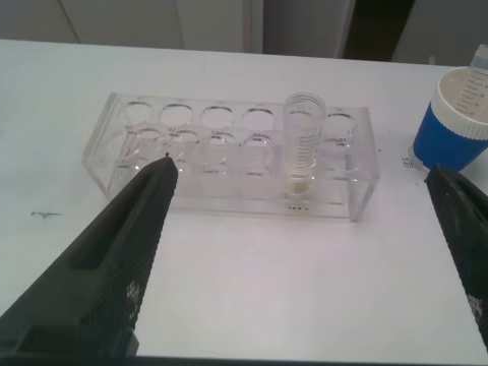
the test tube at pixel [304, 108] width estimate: 2.8 cm
